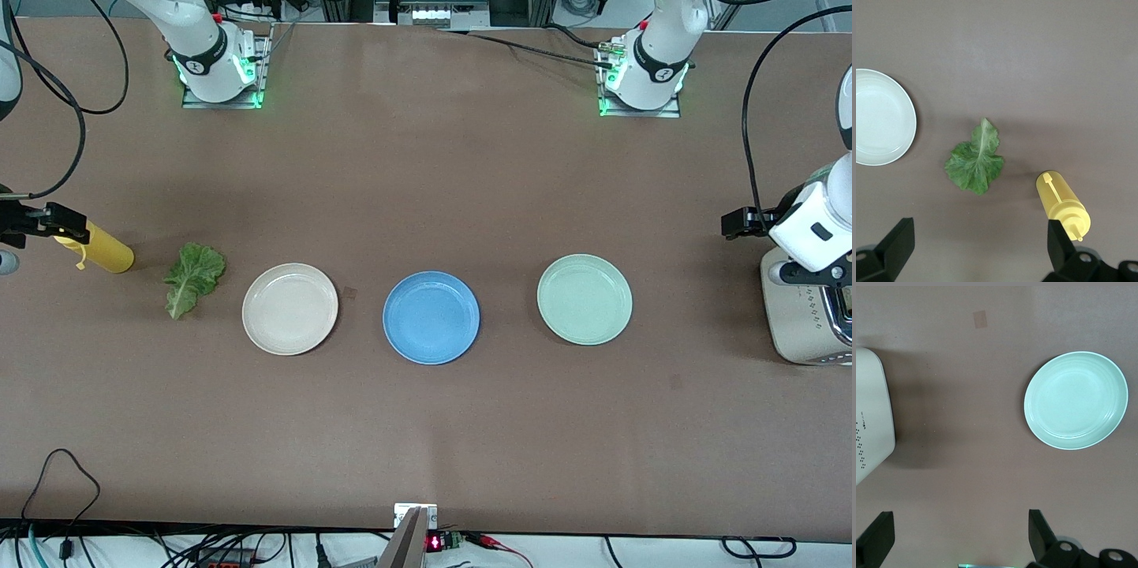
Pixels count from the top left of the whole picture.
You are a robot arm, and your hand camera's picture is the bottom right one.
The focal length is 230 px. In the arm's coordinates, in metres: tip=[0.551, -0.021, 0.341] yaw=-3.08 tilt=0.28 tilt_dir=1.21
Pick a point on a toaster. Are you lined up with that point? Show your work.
Toaster: pixel (858, 416)
Going straight down, the gripper lands at: (991, 403)
Offset right in the picture ≈ -0.219 m
Offset up in the picture ≈ 0.008 m (as if seen from straight overhead; perspective puts the point's pixel below the landing spot)
Picture right, in the arm's axes = (cos(yaw), sin(yaw)) = (cos(-3.08), sin(-3.08)) = (-0.998, -0.062)
Picture up, in the arm's axes = (-sin(yaw), cos(yaw)) = (0.062, -0.998)
Move = offset right × picture right + offset up × picture up = -0.219 × (-0.998, -0.062) + 0.008 × (0.062, -0.998) = (0.219, 0.006) m
Goal = tip + move = (0.551, -0.021) + (0.219, 0.006) = (0.770, -0.015) m
Length of the move = √(0.219² + 0.006²) = 0.219 m
Lined up (within 0.02 m)? 0.219 ≥ 0.02, so no
